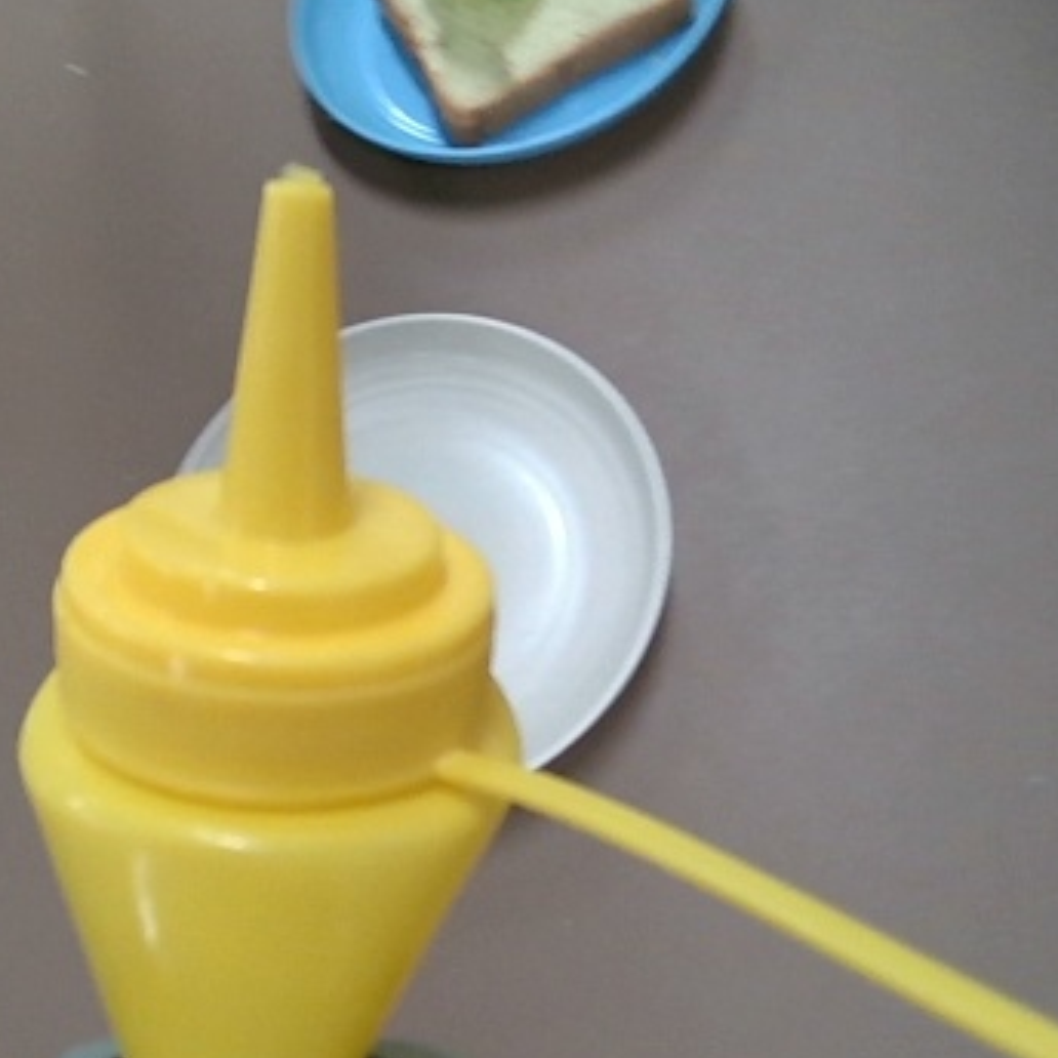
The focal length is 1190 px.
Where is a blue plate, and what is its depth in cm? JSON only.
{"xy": [358, 69], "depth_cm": 54.6}
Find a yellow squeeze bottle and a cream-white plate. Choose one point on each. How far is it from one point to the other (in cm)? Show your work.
Yellow squeeze bottle: pixel (253, 699), depth ≈ 8.7 cm
Cream-white plate: pixel (472, 413), depth ≈ 47.0 cm
Difference in the image plane ≈ 8.6 cm
Depth difference = 47.0 - 8.7 = 38.3 cm
Distance = sqrt(difference in the image plane^2 + depth difference^2) = sqrt(8.6^2 + 38.3^2) = 39.3 cm
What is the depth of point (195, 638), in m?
0.089
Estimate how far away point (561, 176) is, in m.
0.504
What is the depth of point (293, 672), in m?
0.088
